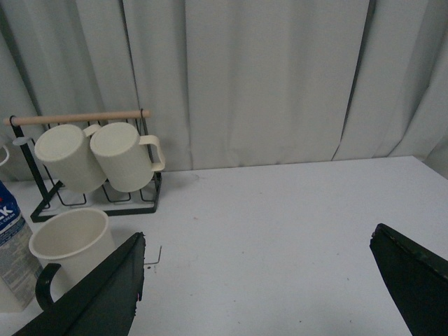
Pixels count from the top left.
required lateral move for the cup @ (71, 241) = left
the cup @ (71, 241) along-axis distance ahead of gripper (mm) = 218
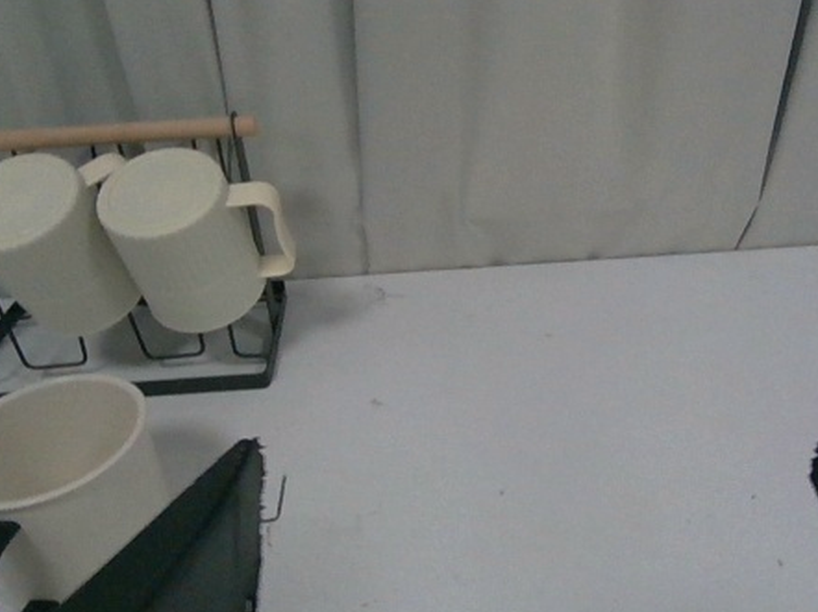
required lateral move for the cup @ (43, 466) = left
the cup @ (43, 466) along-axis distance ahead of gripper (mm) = 217
